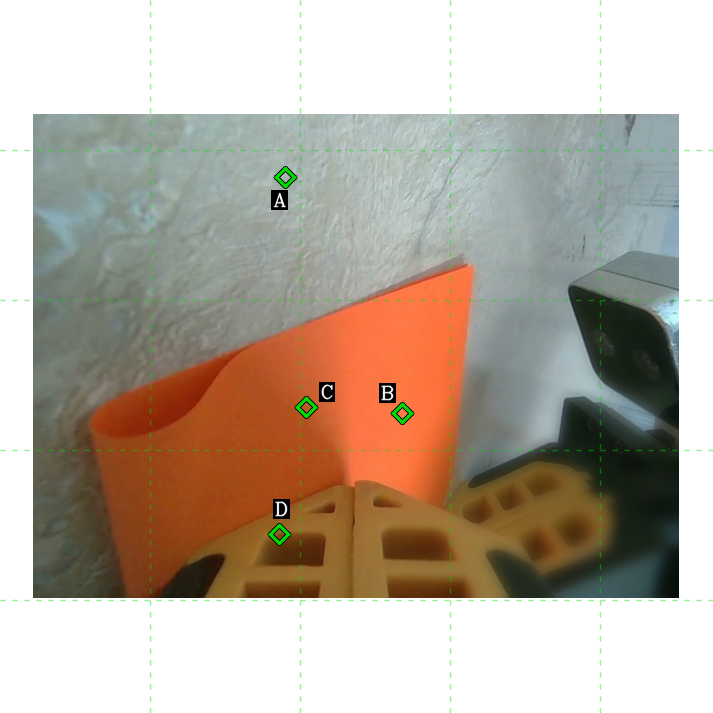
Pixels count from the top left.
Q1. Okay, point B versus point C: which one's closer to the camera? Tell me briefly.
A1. Looks like point C.

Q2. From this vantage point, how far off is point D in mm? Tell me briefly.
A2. Depth: 72 mm.

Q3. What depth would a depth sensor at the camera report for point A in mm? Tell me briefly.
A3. Somewhere near 61 mm.

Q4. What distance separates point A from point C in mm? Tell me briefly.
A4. roughly 39 mm

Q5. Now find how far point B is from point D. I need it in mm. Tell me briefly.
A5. Around 46 mm, point to point.

